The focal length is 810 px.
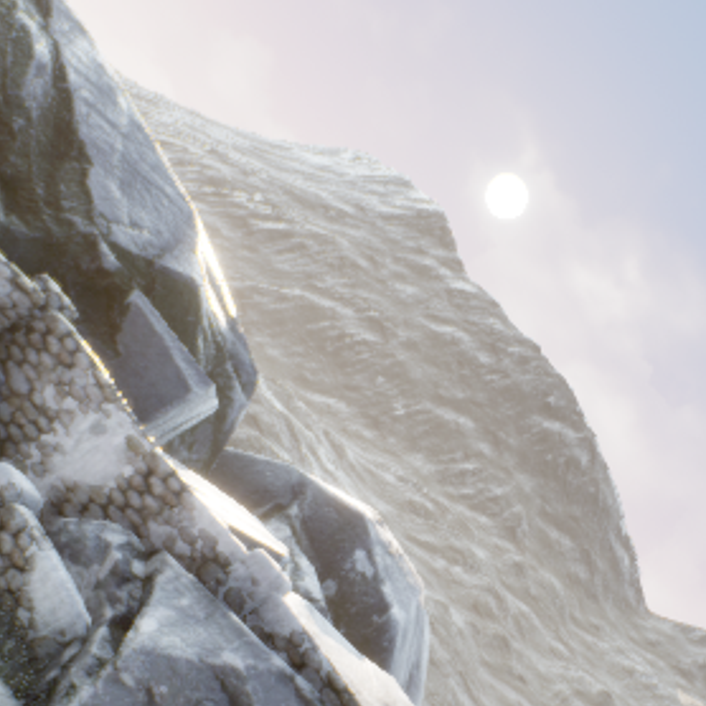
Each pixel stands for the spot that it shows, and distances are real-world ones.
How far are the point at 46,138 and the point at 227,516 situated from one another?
8727 millimetres

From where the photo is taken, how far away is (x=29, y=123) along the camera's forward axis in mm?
19102

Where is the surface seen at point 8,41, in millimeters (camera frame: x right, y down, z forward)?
(-6729, -6099, 19824)

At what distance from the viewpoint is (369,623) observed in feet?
67.3

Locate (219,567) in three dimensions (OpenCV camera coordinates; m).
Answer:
(-1.92, 3.32, 12.50)

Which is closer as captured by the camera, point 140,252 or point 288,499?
point 140,252

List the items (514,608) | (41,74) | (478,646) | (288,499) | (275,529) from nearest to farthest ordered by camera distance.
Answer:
(41,74) < (275,529) < (288,499) < (478,646) < (514,608)

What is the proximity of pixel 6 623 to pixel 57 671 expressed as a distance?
42.4 inches

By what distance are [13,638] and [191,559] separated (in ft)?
8.47

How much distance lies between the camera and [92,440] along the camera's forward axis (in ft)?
45.8

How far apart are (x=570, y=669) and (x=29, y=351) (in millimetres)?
61521

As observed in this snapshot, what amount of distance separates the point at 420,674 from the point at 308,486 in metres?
7.25

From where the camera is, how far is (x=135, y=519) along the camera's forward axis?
13150 mm

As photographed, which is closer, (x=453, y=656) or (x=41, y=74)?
(x=41, y=74)

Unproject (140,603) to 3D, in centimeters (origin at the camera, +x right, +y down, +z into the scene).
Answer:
(-282, 353, 1156)

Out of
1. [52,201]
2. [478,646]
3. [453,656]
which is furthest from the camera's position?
[478,646]

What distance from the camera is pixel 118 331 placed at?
17723 millimetres

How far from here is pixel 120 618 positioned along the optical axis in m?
11.3

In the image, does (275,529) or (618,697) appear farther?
(618,697)

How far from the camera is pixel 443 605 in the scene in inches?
1965

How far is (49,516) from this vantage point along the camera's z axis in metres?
13.4

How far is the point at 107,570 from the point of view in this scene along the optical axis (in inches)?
473

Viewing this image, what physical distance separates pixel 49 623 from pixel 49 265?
325 inches
